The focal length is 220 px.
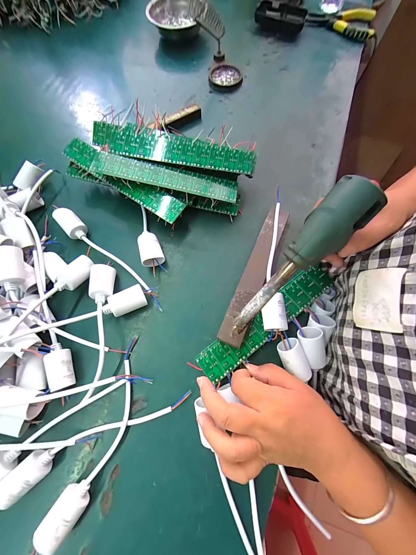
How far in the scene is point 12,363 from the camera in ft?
0.823

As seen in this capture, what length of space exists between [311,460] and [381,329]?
13.6cm

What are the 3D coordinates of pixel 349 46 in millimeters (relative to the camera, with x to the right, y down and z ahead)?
(269, -441, 421)

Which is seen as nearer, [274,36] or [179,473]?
[179,473]

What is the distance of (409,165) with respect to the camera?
84.1 cm

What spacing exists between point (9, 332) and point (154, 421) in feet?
0.623

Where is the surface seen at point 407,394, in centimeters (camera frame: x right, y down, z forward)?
(15.3, 9.0, 16.9)

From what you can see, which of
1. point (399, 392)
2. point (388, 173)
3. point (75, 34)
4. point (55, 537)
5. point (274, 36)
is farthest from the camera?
point (388, 173)

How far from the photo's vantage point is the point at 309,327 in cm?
27.4

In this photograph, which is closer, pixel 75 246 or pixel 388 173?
pixel 75 246

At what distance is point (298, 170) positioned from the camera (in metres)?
0.367

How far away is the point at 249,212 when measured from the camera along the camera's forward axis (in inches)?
13.60

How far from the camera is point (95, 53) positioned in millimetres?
463

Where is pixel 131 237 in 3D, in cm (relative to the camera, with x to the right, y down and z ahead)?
(-11.8, -6.2, 34.2)

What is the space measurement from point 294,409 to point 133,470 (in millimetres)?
193

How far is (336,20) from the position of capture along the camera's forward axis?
419mm

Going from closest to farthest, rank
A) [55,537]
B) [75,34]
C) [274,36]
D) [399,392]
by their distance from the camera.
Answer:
[399,392]
[55,537]
[274,36]
[75,34]

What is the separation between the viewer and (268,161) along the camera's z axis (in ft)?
1.204

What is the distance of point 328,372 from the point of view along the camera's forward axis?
0.260 m

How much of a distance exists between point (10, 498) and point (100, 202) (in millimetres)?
373

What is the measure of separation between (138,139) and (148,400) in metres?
0.353

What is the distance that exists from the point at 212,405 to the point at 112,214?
1.028ft

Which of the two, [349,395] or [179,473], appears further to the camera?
[179,473]
